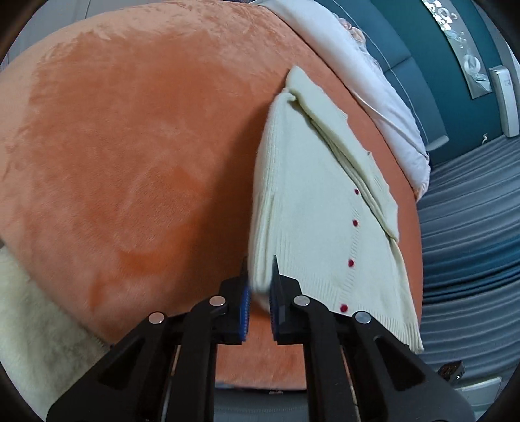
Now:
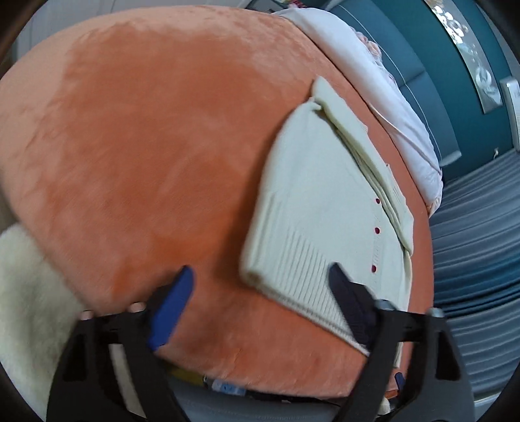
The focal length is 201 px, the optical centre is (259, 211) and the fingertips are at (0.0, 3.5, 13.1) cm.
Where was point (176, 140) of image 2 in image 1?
[135, 155]
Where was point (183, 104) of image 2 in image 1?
[142, 114]
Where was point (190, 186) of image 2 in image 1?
[149, 200]
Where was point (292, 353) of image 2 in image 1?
[264, 351]
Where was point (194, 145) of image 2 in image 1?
[152, 157]
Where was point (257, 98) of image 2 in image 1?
[221, 96]
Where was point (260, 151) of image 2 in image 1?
[222, 154]
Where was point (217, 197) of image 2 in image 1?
[177, 208]
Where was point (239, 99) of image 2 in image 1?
[200, 101]
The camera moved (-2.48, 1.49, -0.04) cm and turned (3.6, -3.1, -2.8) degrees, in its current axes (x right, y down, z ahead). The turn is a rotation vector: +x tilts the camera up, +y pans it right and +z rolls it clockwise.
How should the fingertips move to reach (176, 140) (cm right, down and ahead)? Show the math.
In image 1: (135, 155)
Lens distortion: too large to triangulate
Depth by eye ≈ 14.2 cm
Right of the camera ≈ -6.6 cm
Down from the camera ≈ -5.6 cm
From the fingertips = (right, down, depth) - fingertips = (-6.6, -5.6, 14.2) - (0.0, 3.5, 13.1) = (-6.6, -9.1, 1.1) cm
Between the fingers? no
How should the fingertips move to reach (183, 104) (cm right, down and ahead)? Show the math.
In image 1: (142, 114)
Lens distortion: too large to triangulate
Depth by eye ≈ 15.4 cm
Right of the camera ≈ -6.9 cm
Down from the camera ≈ -9.8 cm
From the fingertips = (right, down, depth) - fingertips = (-6.9, -9.8, 15.4) - (0.0, 3.5, 13.1) = (-6.9, -13.3, 2.3) cm
Between the fingers? no
